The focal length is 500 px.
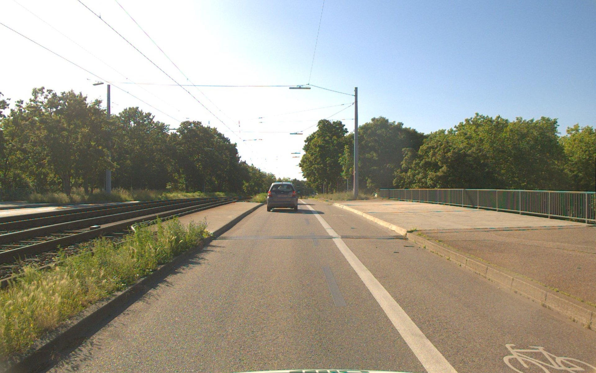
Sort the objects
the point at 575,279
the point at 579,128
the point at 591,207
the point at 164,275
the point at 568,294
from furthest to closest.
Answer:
the point at 579,128, the point at 591,207, the point at 164,275, the point at 575,279, the point at 568,294

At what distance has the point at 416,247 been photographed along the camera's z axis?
12250mm

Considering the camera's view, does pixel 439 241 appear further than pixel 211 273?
Yes

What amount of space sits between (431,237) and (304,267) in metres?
4.81

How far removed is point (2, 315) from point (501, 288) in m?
6.51

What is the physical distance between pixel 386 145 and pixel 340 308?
57050mm

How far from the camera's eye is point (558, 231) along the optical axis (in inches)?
535

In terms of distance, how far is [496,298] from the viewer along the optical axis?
6.91m

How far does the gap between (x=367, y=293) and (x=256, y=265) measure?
280 cm

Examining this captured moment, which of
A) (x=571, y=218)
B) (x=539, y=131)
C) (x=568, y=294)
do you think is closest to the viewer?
(x=568, y=294)

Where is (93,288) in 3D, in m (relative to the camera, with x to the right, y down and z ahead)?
(-2.49, 1.20, 5.97)

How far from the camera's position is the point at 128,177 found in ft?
256

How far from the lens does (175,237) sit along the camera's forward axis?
394 inches

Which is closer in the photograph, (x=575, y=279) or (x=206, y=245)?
(x=575, y=279)

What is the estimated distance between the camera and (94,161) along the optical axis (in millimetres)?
41817

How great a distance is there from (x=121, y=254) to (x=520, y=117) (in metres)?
62.2

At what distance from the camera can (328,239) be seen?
13590 millimetres

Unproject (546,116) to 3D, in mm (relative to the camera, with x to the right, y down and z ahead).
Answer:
(30114, -7912, 61984)

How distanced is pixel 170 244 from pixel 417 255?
5219mm

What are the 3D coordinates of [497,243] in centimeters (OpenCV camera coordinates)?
(439, 129, 1131)

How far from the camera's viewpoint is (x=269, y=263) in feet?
31.1

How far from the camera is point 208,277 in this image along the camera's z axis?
810 centimetres

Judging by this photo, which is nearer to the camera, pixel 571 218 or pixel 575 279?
pixel 575 279
